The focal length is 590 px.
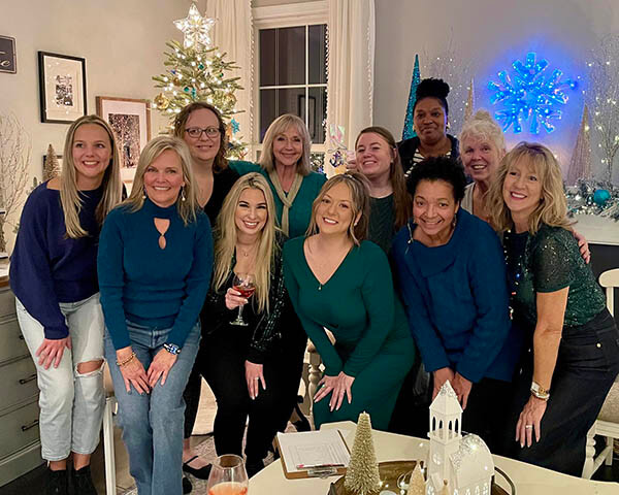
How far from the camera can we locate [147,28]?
18.1ft

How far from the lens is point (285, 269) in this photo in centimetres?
243

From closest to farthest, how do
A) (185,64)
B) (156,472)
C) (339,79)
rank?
1. (156,472)
2. (185,64)
3. (339,79)

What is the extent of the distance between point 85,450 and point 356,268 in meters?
1.29

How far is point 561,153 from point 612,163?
381 mm

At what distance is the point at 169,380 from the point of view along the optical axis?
7.39 feet

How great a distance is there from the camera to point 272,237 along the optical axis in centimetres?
250

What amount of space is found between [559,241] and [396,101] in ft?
11.2

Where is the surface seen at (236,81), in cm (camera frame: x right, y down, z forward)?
(-71, -163, 580)

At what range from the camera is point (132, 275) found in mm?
2266

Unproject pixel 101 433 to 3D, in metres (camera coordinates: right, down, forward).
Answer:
(-1.03, 0.92, 2.93)

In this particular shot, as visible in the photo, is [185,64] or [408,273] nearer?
[408,273]

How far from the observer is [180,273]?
91.4 inches

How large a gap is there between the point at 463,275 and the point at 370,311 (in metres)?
0.38

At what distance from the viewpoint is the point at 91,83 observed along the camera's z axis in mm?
5012

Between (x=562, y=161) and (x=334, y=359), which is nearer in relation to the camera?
(x=334, y=359)

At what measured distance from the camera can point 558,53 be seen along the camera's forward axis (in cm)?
448

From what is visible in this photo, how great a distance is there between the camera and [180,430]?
88.4 inches

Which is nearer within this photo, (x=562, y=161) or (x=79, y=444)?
(x=79, y=444)

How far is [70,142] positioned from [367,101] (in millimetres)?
3383

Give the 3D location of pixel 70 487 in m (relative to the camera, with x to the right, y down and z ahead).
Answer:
(-0.94, 0.95, 2.33)

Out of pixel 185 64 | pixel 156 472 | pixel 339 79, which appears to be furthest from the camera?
pixel 339 79

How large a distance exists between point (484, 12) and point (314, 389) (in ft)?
11.5
